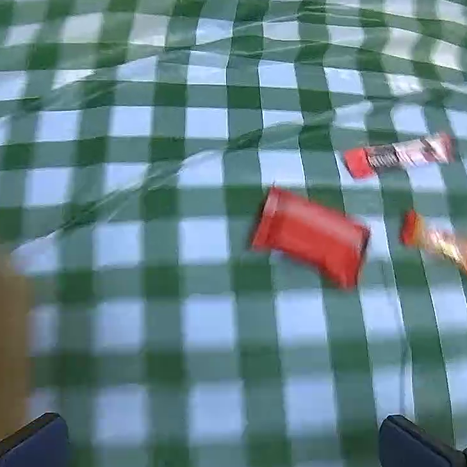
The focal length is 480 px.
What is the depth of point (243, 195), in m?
0.338
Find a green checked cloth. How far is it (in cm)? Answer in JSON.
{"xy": [124, 56], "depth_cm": 36.3}
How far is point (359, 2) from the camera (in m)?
0.379
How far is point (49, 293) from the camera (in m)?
0.308
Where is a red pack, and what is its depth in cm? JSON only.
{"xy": [316, 234], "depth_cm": 32.1}
